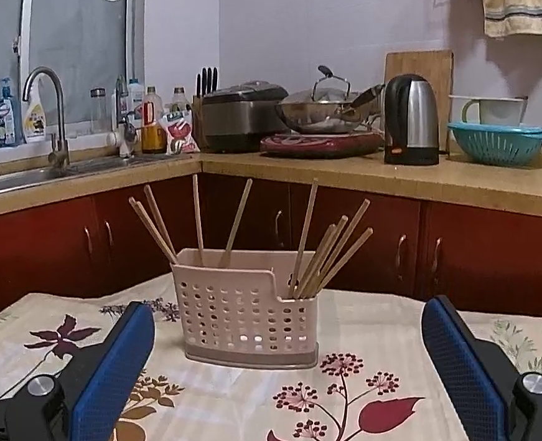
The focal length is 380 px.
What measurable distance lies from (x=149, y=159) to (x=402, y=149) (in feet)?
2.727

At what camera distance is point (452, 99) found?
1083mm

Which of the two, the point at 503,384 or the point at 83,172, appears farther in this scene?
the point at 83,172

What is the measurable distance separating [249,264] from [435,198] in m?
0.415

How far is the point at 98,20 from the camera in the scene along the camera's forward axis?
1.522 m

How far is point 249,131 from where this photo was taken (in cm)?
127.2

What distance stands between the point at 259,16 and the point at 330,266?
61.85 inches

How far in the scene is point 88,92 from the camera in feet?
5.113

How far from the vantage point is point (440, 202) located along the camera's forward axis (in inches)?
27.67

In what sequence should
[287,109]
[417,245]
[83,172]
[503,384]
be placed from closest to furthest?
[503,384] → [417,245] → [83,172] → [287,109]

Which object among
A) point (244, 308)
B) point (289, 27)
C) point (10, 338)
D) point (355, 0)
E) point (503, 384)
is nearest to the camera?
point (503, 384)

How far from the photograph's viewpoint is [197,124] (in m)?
1.457

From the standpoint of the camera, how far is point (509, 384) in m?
0.074

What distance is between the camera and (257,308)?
464mm

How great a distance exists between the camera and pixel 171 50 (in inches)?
65.08

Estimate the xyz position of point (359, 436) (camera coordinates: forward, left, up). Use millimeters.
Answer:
(357, -92, -234)

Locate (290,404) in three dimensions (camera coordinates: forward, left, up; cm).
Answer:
(41.7, -2.2, -21.9)

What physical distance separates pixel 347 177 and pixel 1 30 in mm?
1557

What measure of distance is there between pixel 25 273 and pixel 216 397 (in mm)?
682

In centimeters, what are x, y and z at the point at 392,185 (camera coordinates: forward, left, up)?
(76.5, -25.3, 7.1)

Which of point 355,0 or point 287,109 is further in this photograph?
point 355,0

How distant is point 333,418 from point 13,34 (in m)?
1.770
